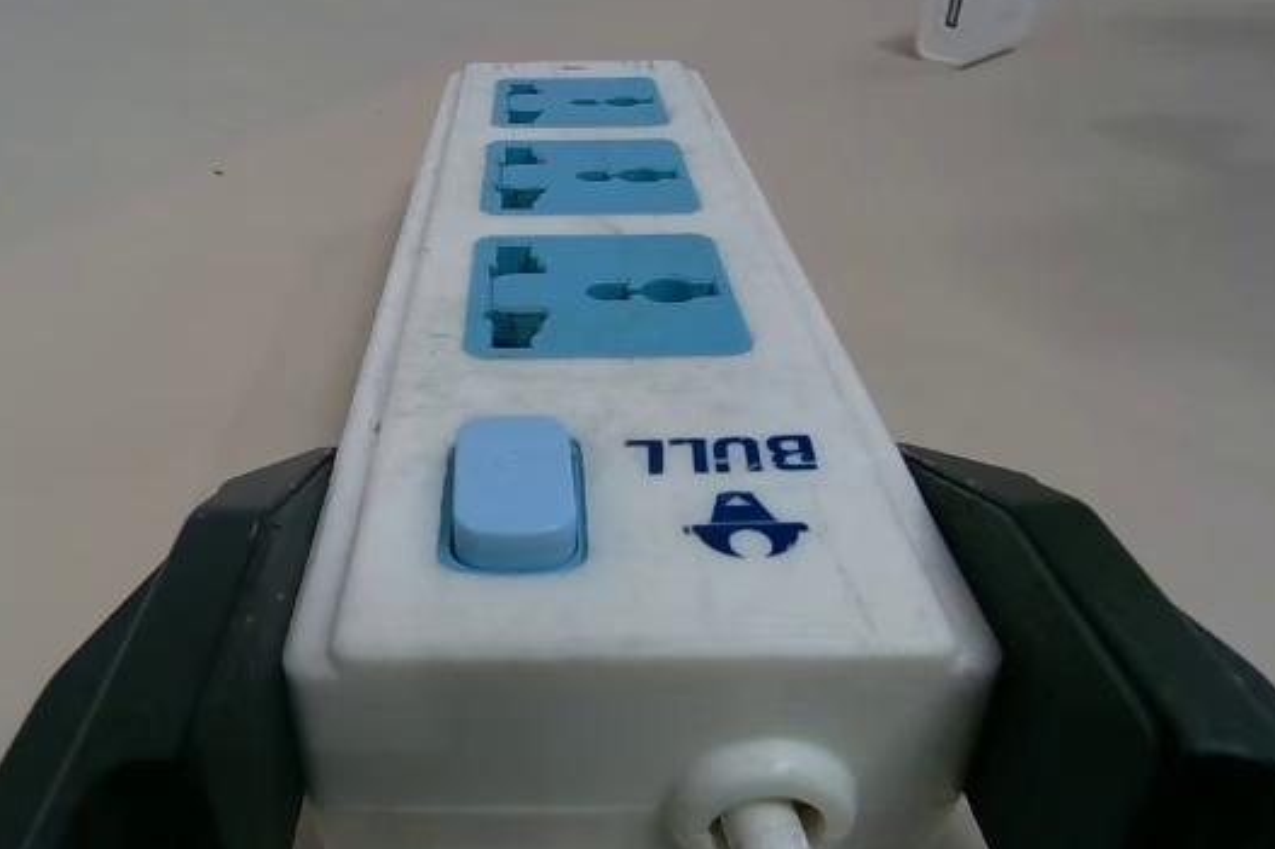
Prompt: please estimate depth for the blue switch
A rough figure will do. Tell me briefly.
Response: Depth: 0.08 meters.

